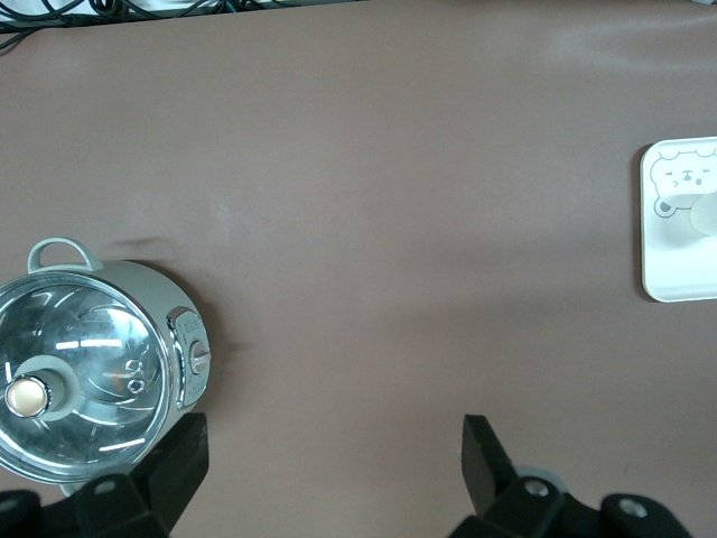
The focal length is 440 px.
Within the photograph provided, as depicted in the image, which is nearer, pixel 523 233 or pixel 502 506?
pixel 502 506

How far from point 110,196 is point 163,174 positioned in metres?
0.080

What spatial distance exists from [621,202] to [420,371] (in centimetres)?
36.5

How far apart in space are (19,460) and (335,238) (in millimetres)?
453

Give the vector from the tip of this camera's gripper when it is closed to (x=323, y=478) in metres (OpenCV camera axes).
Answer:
(-0.046, 0.232, 0.459)

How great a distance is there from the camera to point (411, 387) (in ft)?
2.017

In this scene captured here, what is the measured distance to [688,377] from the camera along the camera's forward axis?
0.617m

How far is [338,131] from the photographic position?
58.8cm

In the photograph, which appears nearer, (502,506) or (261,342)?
(502,506)

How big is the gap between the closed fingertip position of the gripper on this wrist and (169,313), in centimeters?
40.8

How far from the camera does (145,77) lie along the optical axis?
581 millimetres

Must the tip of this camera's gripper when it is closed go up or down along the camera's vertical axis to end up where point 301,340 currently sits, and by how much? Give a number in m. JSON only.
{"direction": "down", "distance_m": 0.031}

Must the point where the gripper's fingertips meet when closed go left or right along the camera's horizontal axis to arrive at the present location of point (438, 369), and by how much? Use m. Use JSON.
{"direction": "right", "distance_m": 0.118}

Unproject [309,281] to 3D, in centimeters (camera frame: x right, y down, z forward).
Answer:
(-7.2, 1.1, 60.3)

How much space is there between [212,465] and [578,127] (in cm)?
70.1

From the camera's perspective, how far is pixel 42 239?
0.596 metres

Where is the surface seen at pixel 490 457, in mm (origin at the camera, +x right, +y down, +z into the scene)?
(35, 51, 120)

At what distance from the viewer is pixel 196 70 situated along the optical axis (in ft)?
1.906

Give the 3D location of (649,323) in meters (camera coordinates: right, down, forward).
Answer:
(0.408, 0.070, 0.611)

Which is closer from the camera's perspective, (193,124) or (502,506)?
(502,506)

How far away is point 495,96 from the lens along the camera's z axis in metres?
0.587

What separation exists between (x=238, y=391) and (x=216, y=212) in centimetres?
25.3

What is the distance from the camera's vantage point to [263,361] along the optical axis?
0.611m

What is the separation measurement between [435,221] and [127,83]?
18.01 inches

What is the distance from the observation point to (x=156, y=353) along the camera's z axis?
1.690 feet
